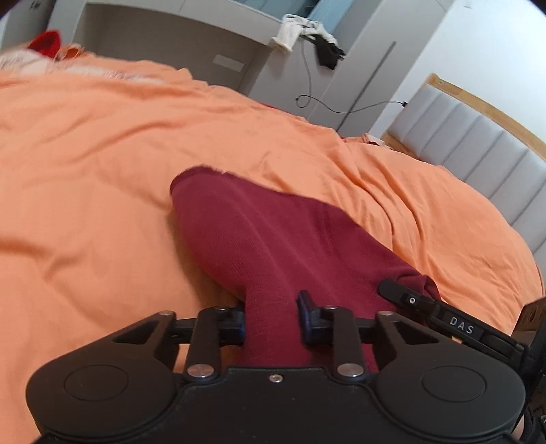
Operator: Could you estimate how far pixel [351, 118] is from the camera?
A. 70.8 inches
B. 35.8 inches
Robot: A
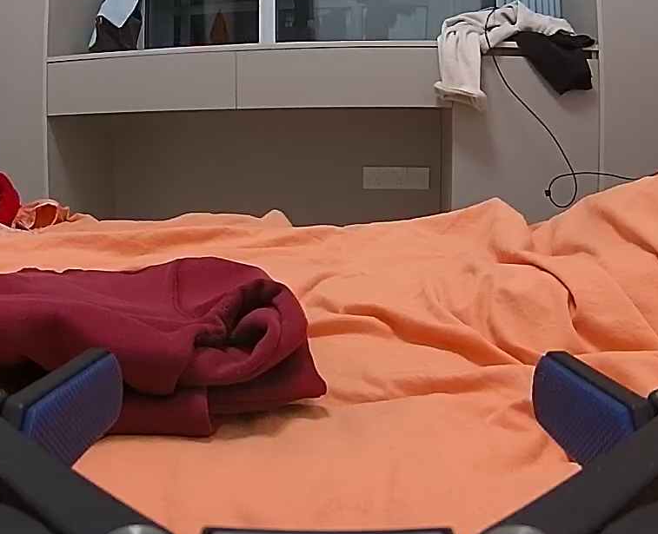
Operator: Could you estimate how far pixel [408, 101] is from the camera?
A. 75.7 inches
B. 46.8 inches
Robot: A
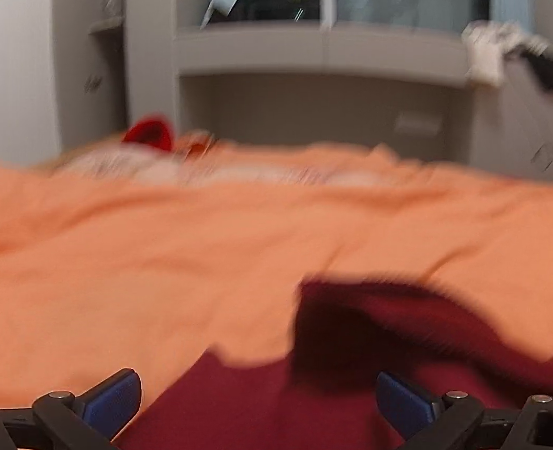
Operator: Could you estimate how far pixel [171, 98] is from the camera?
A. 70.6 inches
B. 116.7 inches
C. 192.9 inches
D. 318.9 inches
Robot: A
